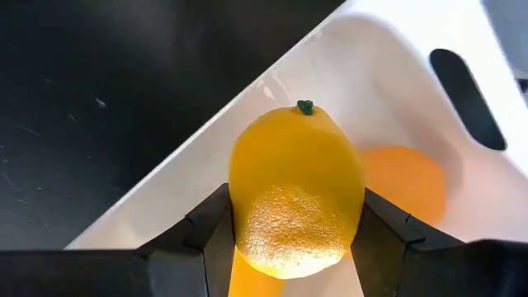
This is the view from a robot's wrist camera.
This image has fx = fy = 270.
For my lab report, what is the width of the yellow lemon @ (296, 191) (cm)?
4.2 centimeters
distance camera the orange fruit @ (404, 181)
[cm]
14.1 centimeters
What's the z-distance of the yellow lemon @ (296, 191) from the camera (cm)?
7.9 centimeters
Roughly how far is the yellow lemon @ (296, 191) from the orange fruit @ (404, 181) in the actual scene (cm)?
9.0 centimeters
